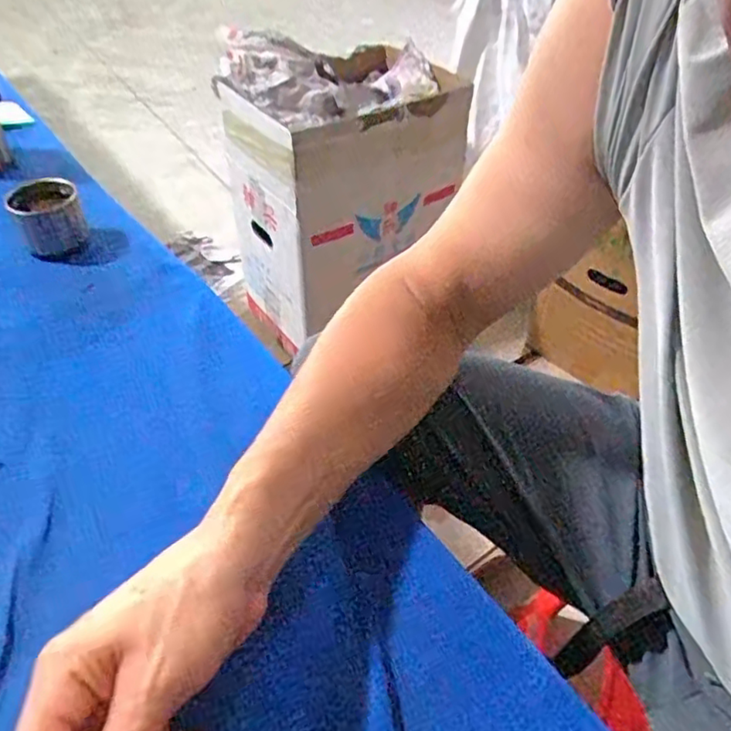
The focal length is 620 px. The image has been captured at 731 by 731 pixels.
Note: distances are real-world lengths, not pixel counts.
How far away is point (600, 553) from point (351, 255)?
80.7 cm

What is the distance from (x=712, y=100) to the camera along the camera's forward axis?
0.23 meters

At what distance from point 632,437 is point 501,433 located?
0.11 m

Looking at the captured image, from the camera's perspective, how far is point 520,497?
1.707 ft

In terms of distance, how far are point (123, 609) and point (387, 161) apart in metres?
0.94

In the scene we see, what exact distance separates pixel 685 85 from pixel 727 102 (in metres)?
0.02

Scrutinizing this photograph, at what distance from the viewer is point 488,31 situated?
1.35 m

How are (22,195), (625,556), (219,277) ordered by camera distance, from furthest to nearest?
(219,277)
(22,195)
(625,556)

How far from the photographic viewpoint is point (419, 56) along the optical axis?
1178mm

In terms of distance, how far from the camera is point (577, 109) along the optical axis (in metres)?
0.34

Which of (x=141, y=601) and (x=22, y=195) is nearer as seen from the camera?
(x=141, y=601)

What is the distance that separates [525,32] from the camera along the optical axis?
1.34m

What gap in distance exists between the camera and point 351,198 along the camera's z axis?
42.96 inches

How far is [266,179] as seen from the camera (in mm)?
1055

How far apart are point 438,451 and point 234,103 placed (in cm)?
82.0

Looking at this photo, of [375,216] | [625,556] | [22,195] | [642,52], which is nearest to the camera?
[642,52]

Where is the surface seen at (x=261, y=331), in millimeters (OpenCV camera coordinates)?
(-236, -76, 1414)

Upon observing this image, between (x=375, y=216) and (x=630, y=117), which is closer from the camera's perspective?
(x=630, y=117)

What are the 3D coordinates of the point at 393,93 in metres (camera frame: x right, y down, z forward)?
(0.056, -0.536, 1.226)

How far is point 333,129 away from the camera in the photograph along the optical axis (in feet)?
3.18

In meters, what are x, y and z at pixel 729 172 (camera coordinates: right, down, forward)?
(0.136, -0.072, 0.232)

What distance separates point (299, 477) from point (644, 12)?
265mm
